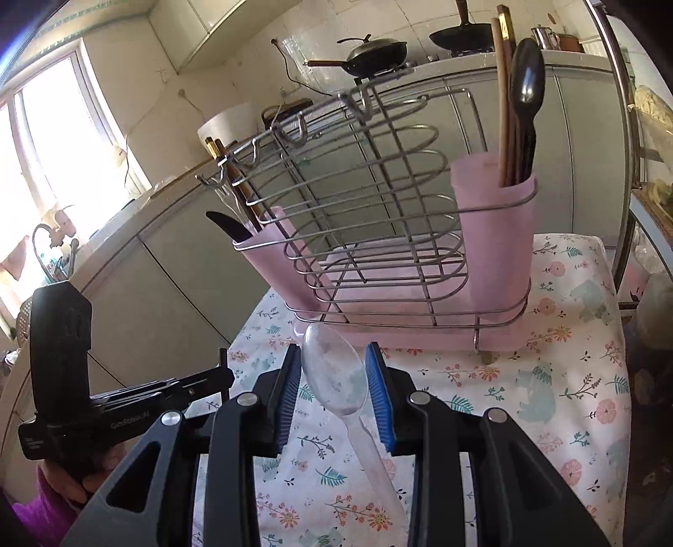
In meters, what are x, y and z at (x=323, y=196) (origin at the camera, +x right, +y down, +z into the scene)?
(-0.051, -0.411, 1.132)

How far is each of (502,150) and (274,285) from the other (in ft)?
0.82

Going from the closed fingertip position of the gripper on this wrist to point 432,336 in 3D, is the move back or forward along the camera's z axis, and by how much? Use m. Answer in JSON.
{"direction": "forward", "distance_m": 0.093}

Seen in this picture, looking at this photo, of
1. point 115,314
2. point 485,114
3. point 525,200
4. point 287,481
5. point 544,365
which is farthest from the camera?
point 485,114

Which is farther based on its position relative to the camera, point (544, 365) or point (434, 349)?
point (434, 349)

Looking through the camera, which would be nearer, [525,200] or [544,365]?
[525,200]

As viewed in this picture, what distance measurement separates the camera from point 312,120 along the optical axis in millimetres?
869

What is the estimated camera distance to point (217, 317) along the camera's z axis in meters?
0.83

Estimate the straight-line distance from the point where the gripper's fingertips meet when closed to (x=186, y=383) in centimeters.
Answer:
11.5

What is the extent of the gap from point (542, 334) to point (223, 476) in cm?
26.6

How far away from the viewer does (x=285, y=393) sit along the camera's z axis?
0.293 feet

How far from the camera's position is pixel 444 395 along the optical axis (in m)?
0.21

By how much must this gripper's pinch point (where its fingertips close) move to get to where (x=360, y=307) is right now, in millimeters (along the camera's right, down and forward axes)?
(27, -13, 157)

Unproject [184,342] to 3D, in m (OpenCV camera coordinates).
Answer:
(-0.484, 0.181, 0.723)

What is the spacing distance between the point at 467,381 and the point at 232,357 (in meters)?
0.33

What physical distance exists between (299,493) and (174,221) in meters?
0.81

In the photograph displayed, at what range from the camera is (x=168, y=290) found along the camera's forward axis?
0.68 metres

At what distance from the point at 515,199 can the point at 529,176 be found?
0.076 ft

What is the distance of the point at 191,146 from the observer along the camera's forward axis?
1174 mm

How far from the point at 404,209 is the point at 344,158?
0.32 m

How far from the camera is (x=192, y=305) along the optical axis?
751 mm

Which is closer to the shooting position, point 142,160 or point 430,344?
point 430,344

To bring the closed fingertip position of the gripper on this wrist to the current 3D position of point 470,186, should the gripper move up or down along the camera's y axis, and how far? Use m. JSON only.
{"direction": "up", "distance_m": 0.093}

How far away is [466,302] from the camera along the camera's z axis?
210mm

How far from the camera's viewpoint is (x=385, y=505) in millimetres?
147

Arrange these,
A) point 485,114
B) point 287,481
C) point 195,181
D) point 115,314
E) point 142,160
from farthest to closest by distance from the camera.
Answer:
point 142,160 → point 195,181 → point 485,114 → point 115,314 → point 287,481

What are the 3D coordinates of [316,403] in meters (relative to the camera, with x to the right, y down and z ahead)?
(-0.019, 0.126, 0.260)
